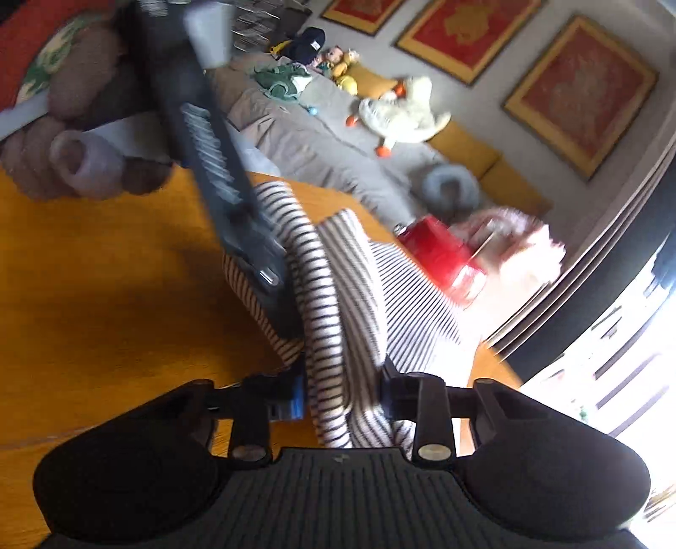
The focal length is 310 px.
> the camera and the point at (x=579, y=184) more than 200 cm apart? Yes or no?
no
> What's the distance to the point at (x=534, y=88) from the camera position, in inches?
Approximately 52.4 in.
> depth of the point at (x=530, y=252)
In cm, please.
Estimated at 82.2 cm.
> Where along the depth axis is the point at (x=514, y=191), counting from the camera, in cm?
I'd estimate 148.6 cm.
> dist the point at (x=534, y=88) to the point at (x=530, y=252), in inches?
The distance is about 52.1 in.
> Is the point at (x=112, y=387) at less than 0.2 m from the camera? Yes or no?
yes
